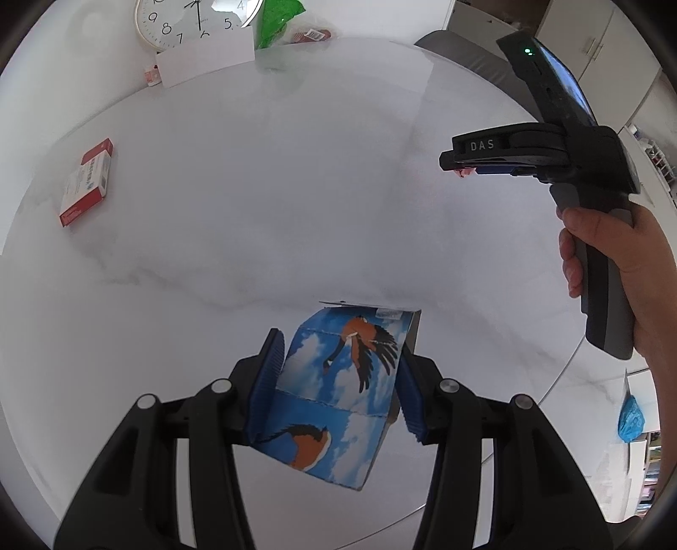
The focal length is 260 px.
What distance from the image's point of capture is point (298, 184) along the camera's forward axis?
24.6 cm

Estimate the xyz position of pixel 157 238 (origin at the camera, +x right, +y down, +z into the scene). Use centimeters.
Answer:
(-17.0, -3.6, 20.9)

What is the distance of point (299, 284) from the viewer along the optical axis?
0.678ft

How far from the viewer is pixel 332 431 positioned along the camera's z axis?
8.2cm

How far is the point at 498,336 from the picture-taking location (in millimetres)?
204

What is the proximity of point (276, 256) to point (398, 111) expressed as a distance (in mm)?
289

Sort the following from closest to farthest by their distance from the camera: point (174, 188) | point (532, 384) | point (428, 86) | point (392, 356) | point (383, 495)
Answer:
point (392, 356)
point (383, 495)
point (532, 384)
point (174, 188)
point (428, 86)

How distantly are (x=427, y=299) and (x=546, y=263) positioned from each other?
19.3 centimetres

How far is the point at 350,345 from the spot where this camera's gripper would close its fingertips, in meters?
0.03

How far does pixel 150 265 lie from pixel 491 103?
66.2 cm

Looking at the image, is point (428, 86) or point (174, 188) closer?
point (174, 188)

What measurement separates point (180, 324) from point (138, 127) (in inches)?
13.53

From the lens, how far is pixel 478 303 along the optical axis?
0.21 m

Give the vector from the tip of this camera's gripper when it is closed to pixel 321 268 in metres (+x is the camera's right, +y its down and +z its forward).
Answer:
(-0.010, -0.041, 0.083)

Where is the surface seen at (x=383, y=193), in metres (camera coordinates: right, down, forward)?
(0.050, -0.083, 0.251)

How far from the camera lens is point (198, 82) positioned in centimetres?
33.2

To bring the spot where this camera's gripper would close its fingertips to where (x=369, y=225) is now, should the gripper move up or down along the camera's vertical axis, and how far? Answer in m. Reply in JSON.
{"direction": "up", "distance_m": 0.081}

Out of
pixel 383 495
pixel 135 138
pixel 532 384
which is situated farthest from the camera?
pixel 135 138

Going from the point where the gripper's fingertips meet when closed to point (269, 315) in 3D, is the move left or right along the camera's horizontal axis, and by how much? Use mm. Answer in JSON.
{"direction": "left", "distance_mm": 49}

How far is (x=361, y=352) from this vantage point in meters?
0.10

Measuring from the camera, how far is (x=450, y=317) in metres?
0.21

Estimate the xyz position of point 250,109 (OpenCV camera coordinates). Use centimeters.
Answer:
(-11.5, -22.9, 29.4)

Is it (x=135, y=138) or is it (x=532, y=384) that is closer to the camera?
(x=532, y=384)

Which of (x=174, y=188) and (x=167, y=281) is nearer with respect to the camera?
(x=167, y=281)

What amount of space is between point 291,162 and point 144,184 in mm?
179

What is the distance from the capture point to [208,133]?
270mm

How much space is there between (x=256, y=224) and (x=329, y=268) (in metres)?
0.08
